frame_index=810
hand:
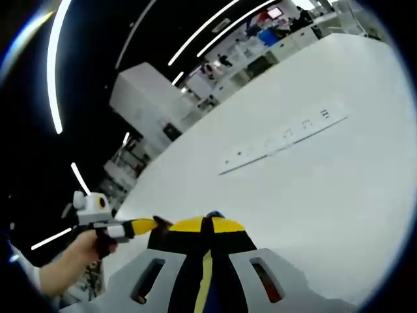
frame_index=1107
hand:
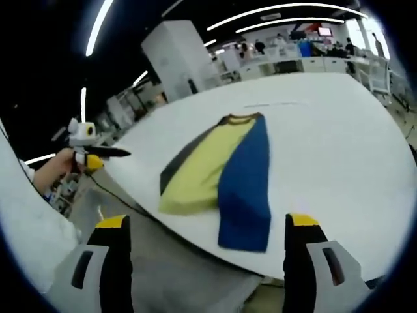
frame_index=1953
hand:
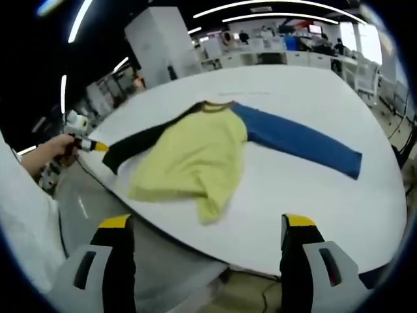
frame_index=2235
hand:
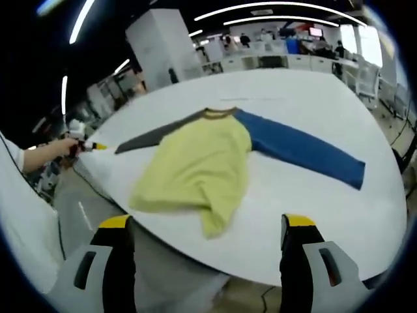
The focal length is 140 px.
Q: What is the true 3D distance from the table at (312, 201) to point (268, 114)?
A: 313mm
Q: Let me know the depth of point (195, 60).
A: 2234mm
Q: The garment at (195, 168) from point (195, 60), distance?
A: 2707mm
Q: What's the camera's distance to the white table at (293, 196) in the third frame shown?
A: 197mm
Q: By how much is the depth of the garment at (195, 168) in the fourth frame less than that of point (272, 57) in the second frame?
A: 1354mm
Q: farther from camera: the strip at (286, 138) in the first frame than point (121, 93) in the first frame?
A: no
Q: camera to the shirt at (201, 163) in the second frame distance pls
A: 396mm
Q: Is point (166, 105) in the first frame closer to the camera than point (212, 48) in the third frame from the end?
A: yes
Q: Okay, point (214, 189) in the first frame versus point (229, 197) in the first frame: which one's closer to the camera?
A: point (229, 197) in the first frame
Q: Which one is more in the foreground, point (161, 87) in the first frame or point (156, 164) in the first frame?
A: point (156, 164) in the first frame
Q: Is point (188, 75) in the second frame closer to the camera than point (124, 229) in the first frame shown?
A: no
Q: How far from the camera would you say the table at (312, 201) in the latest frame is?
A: 181mm
